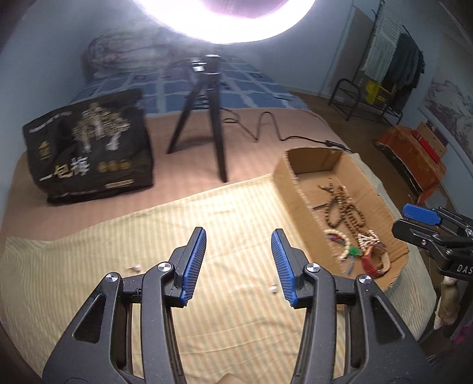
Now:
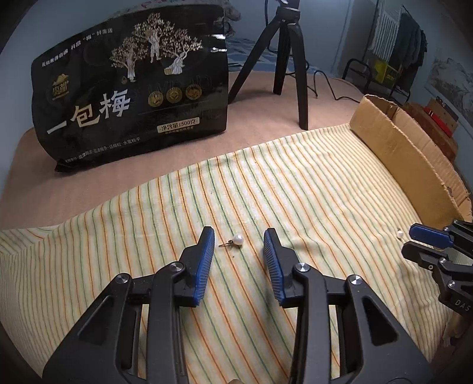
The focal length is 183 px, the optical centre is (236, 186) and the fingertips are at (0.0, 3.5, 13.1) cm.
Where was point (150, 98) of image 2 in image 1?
[99, 167]
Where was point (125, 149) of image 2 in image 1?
[89, 195]
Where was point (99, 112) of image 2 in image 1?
[71, 170]
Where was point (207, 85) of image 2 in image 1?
[135, 156]
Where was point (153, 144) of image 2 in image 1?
[105, 193]
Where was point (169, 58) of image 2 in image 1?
[109, 136]
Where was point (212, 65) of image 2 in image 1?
[137, 142]
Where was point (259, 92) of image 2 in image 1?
[201, 140]
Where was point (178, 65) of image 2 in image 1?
[114, 142]
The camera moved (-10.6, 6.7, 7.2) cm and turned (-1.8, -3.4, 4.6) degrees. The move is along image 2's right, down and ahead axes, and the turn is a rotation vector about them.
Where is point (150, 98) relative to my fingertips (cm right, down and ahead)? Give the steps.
In image 1: (99, 167)
Lens distortion: too large to triangulate
Depth ≈ 15.4 cm
Right of the camera ≈ -8.7 cm
Down from the camera ≈ -8.9 cm
Offset = (right, down, depth) − fingertips = (-8.7, -8.9, 15.4) − (0.0, 3.5, 13.1) = (-8.7, -12.4, 2.3) cm
Between the fingers? no
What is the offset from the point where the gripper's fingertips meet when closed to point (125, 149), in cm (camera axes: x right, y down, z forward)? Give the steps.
In image 1: (89, 195)
Lens distortion: too large to triangulate
Depth ≈ 17.1 cm
Right of the camera ≈ -12.2 cm
Down from the camera ≈ -4.0 cm
Offset = (right, down, depth) − fingertips = (-12.2, -4.0, 17.1) − (0.0, 3.5, 13.1) = (-12.2, -7.5, 4.0) cm
Between the fingers? no
